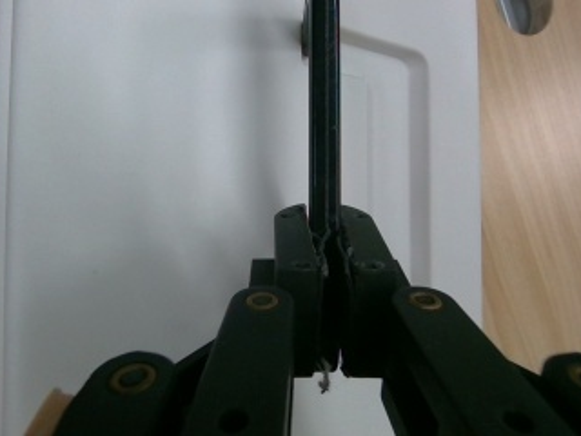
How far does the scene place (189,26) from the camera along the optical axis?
17.2 cm

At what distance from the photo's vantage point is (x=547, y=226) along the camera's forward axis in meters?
0.272

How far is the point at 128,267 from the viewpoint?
6.37 inches

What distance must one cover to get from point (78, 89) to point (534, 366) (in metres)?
0.314

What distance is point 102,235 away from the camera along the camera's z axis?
0.156 meters

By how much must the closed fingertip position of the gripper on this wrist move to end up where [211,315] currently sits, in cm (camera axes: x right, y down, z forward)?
(-4.3, 3.5, 6.3)

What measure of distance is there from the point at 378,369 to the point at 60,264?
0.122 metres

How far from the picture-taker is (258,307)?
0.237 ft

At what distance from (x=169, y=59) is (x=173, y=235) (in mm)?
76

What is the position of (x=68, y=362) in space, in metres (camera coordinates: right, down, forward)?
(-0.084, 0.054, 0.146)

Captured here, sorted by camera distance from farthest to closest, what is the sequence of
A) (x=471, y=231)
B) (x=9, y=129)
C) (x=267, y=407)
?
1. (x=471, y=231)
2. (x=9, y=129)
3. (x=267, y=407)

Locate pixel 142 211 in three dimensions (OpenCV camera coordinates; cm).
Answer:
(-6.2, -0.3, 16.4)

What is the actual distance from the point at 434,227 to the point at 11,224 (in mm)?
193

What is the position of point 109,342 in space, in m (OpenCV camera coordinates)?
(-0.073, 0.050, 0.158)

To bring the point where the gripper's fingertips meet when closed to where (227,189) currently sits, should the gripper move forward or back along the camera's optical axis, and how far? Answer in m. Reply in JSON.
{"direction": "forward", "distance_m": 0.066}

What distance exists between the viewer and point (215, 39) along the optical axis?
176mm

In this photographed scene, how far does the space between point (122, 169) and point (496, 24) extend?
25.2cm

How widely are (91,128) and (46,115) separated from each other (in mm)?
16

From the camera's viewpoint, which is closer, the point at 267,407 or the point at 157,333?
the point at 267,407

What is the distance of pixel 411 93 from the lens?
0.218 metres

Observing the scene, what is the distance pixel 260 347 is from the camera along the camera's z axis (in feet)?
0.204

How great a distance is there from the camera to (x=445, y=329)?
6.7 centimetres

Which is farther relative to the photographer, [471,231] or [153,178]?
[471,231]

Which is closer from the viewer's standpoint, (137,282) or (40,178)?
(40,178)

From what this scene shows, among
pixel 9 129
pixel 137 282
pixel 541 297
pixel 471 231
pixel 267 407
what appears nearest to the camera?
pixel 267 407

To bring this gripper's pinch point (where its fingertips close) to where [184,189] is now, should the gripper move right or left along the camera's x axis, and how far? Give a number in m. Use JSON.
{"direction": "left", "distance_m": 0.054}

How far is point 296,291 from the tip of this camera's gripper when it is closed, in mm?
32
